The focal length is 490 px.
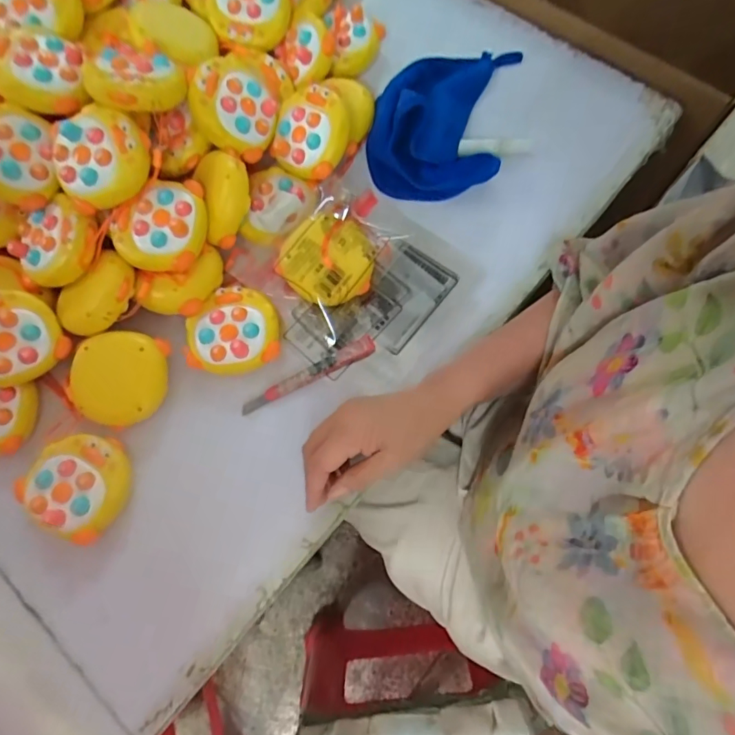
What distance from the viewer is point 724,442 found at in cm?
22.6

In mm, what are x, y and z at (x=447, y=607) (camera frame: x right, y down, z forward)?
(80, 240, 491)

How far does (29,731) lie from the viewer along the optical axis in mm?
377

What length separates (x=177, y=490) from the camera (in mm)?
443

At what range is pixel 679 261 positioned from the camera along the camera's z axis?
0.280 meters

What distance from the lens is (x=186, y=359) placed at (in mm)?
457

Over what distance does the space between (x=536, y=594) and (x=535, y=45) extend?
1.915 ft

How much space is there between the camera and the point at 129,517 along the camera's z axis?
0.437 meters

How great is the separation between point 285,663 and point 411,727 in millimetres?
571

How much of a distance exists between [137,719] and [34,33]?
61.8 cm

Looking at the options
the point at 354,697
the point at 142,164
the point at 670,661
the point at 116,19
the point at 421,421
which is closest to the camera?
the point at 670,661

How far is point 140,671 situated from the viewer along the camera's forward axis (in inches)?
15.84

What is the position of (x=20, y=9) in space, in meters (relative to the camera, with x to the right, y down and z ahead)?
(-0.335, -0.345, 0.474)

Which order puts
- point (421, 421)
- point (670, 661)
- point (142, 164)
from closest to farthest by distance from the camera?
point (670, 661), point (421, 421), point (142, 164)

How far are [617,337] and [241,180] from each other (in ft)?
1.157

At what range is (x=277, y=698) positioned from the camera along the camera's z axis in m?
1.023

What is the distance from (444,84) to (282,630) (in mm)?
1046

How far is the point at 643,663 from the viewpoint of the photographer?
227mm

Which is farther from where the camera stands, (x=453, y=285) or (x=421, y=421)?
(x=453, y=285)

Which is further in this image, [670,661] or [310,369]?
[310,369]

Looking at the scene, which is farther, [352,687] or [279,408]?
[352,687]

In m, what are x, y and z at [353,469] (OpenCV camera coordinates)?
(-0.012, 0.083, 0.398)

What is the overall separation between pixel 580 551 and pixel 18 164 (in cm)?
54.5
